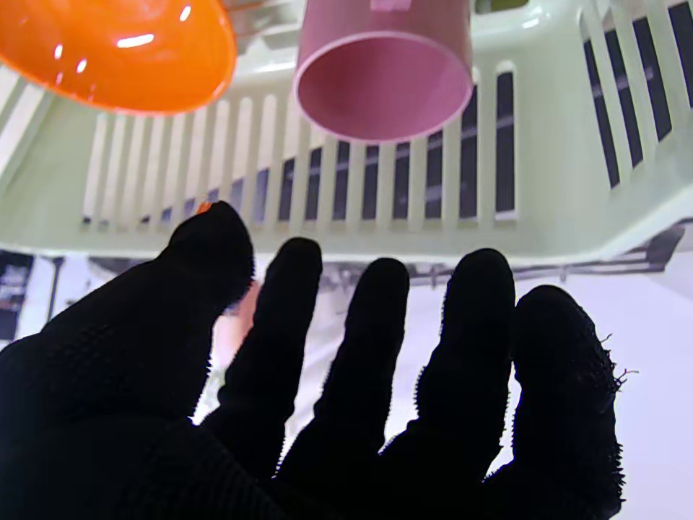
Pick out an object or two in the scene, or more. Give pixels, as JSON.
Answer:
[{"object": "pink cup", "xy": [383, 80]}]

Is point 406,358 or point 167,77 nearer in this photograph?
point 167,77

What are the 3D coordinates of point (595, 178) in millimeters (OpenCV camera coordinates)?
(121, -40, 205)

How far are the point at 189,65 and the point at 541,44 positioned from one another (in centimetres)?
21.4

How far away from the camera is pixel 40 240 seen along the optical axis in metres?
0.32

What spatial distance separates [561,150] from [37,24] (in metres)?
0.32

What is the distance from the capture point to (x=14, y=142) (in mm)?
293

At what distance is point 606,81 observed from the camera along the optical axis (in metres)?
0.20

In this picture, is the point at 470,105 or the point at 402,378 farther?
the point at 402,378

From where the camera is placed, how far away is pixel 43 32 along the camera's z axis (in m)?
0.23

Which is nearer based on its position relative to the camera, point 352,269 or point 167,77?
point 167,77

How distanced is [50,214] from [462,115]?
33.6 centimetres

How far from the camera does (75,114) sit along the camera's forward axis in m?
0.33

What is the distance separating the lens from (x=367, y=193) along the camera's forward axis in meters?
0.27

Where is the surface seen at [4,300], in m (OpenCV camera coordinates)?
(-2.440, 0.291, 2.584)

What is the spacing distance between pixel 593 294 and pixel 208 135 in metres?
0.36

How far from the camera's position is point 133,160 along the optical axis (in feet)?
1.05

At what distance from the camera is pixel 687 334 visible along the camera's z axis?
1.080ft
